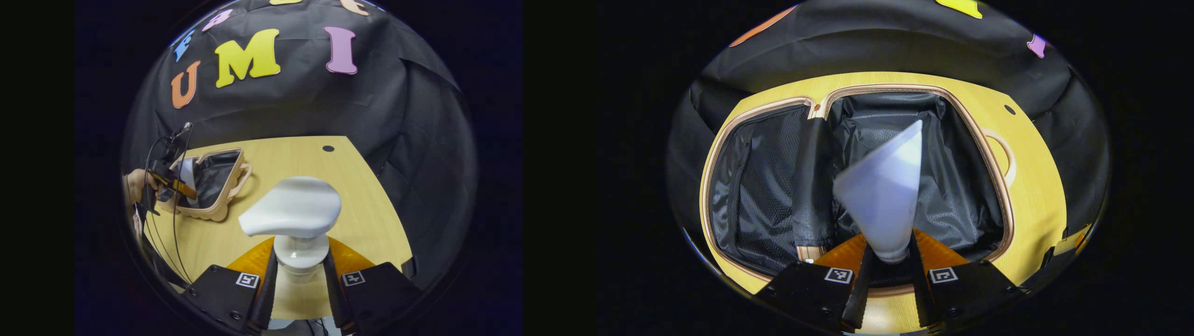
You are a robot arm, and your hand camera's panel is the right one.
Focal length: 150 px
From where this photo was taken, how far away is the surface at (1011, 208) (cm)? 12.8 cm
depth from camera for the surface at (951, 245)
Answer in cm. 17.2 cm
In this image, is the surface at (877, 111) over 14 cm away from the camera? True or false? true
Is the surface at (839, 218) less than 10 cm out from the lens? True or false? false
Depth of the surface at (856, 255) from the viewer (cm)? 9.0 cm
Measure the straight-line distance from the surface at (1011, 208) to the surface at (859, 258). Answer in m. 0.169 m
